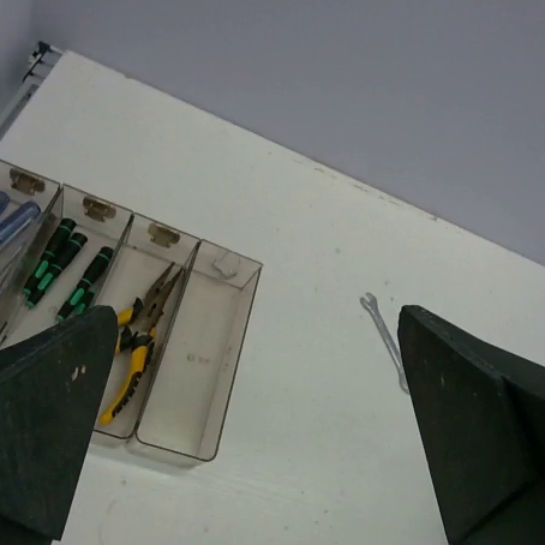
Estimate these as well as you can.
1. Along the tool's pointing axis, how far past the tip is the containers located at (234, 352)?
~0.169 meters
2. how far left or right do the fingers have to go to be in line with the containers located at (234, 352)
0.038 meters to the left
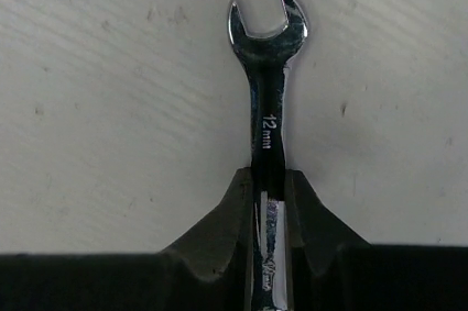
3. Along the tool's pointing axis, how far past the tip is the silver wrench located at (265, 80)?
~0.013 meters
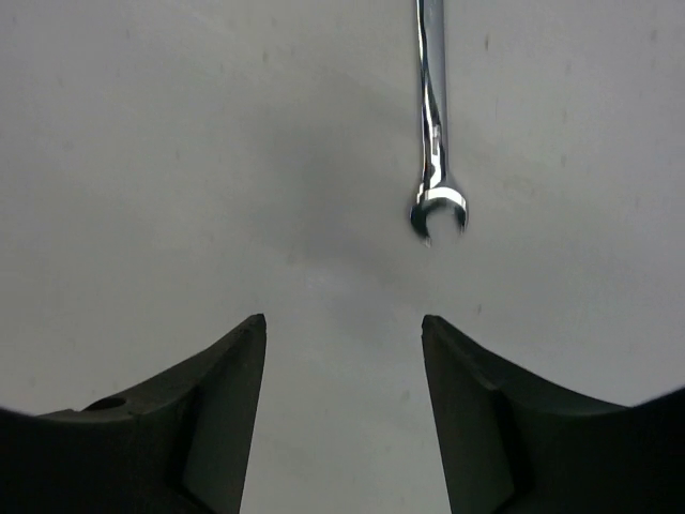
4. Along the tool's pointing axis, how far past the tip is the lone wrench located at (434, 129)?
~0.098 meters
